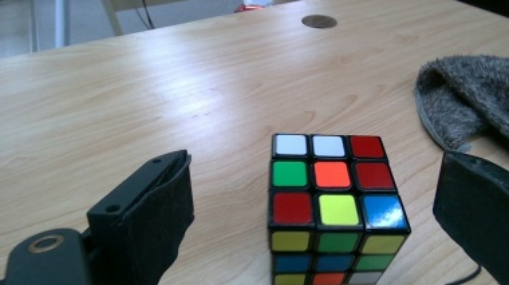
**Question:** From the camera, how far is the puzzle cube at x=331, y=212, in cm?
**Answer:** ~11.6 cm.

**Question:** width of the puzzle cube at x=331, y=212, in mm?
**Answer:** ~55 mm.

